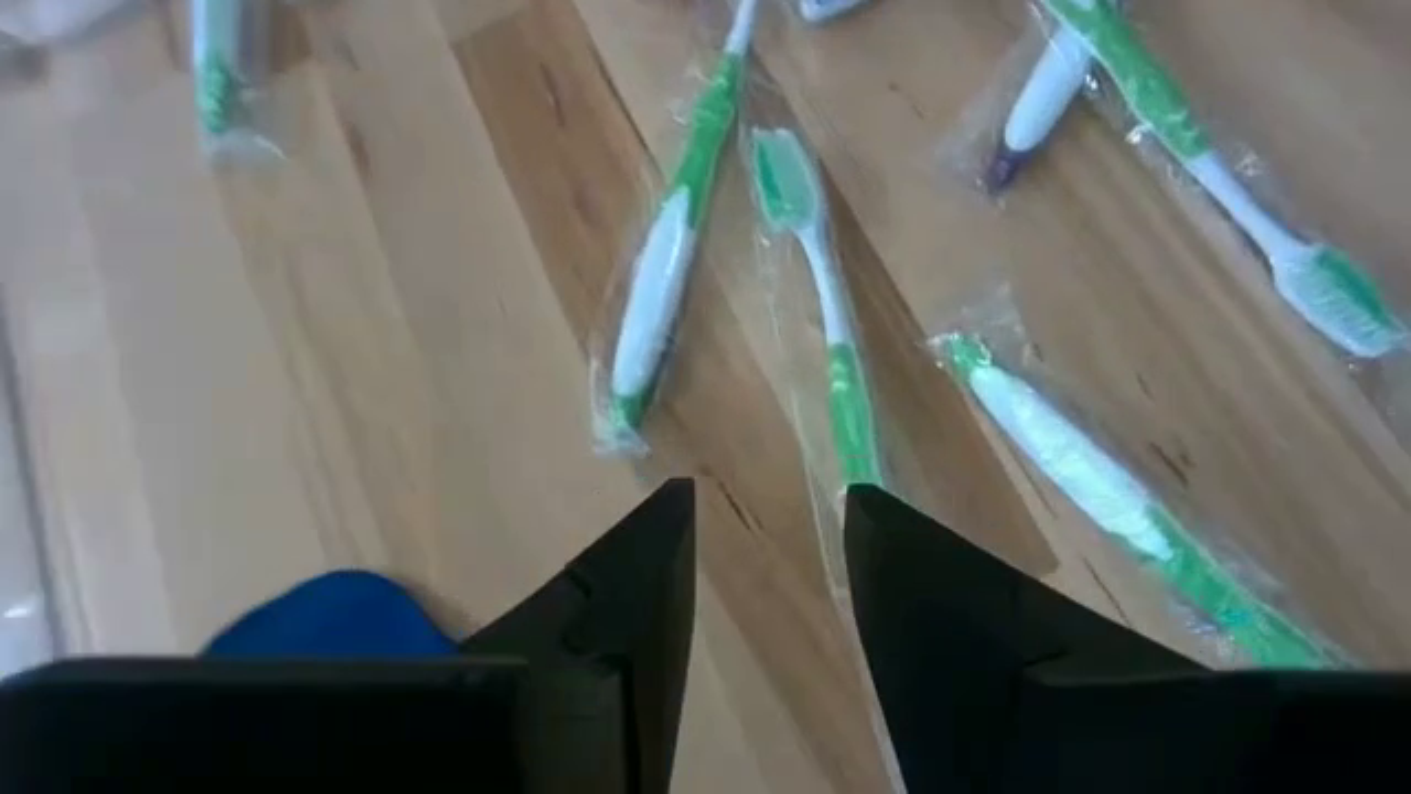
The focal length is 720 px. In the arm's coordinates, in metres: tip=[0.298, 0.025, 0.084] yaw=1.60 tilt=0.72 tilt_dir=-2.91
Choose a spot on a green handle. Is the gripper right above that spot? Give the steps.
Green handle: at (1149, 87)
Where the gripper would land: (806, 583)
Error right in the picture: about 0.101 m
Error up in the picture: about 0.128 m
Picture right, in the arm's axes = (cos(yaw), sin(yaw)) = (cos(1.60), sin(1.60)) = (-0.029, 1.000)
Picture up, in the arm's axes = (-sin(yaw), cos(yaw)) = (-1.000, -0.029)
Move = error right * picture right + error up * picture up = 0.101 * (-0.029, 1.000) + 0.128 * (-1.000, -0.029) = (-0.131, 0.097) m
Goal = tip + move = (0.298, 0.025) + (-0.131, 0.097) = (0.167, 0.122) m
Length of the move = sqrt((-0.131)^2 + 0.097^2) = 0.163 m
Lined up (within 0.02 m)? 0.163 >= 0.02, so no
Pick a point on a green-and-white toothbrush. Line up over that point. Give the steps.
Green-and-white toothbrush: at (790, 195)
Where the gripper would land: (806, 583)
Error right in the picture: about 0.001 m
Error up in the picture: about 0.107 m
Picture right, in the arm's axes = (cos(yaw), sin(yaw)) = (cos(1.60), sin(1.60)) = (-0.029, 1.000)
Picture up, in the arm's axes = (-sin(yaw), cos(yaw)) = (-1.000, -0.029)
Move = error right * picture right + error up * picture up = 0.001 * (-0.029, 1.000) + 0.107 * (-1.000, -0.029) = (-0.107, -0.002) m
Goal = tip + move = (0.298, 0.025) + (-0.107, -0.002) = (0.191, 0.023) m
Length of the move = sqrt((-0.107)^2 + (-0.002)^2) = 0.107 m
Lined up before moving (within 0.02 m)? 0.107 >= 0.02, so no
